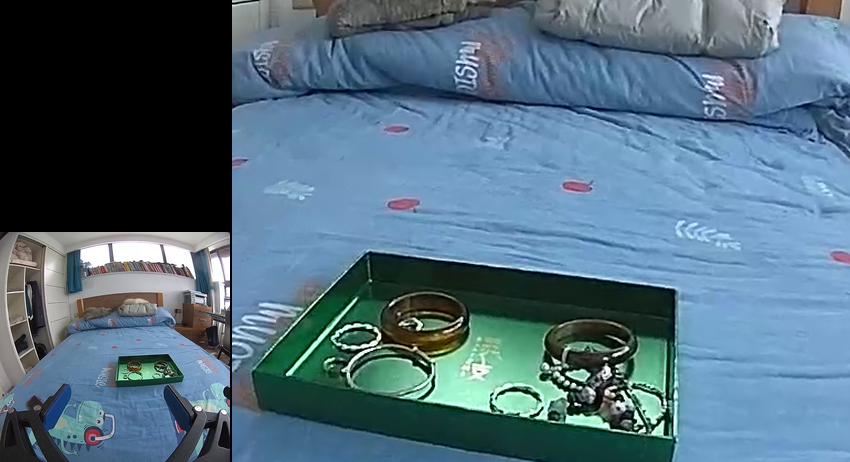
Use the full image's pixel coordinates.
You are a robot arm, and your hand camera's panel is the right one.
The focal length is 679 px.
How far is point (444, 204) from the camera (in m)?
0.854
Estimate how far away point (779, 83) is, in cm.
137.7
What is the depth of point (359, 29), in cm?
144.1
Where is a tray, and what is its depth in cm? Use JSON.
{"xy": [456, 436], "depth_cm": 43.8}
